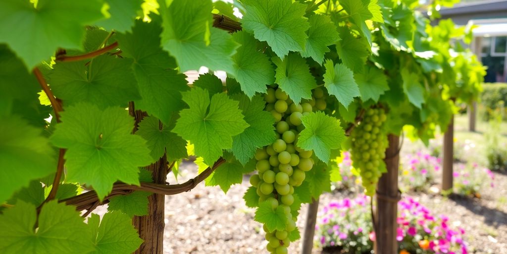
- How far does the camera sit from point x=146, y=97?
- 732 millimeters
- How far is the bunch of green grapes at pixel x=370, y=147 from me, looking through this camera?
- 1333 millimeters
- For point x=392, y=86 and the green grape leaf at pixel x=153, y=71, which is farther from the camera?
- Point x=392, y=86
- Which of these is closer to the viewer: point x=447, y=27 or point x=207, y=114?
- Point x=207, y=114
- what's the real distance the green grape leaf at pixel x=153, y=71 to point x=447, y=27
- 1393 millimeters
- How far do you reckon the bunch of green grapes at pixel x=370, y=147 is from point x=146, y=97?
- 744 millimeters
